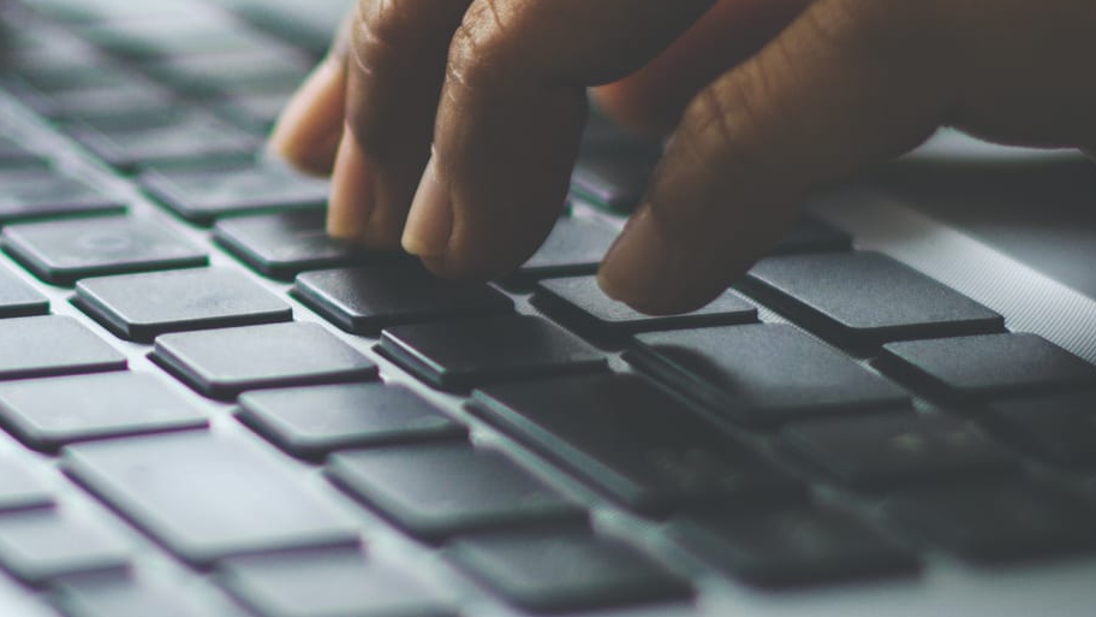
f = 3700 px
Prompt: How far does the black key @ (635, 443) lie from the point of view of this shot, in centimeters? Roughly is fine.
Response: Roughly 30 cm

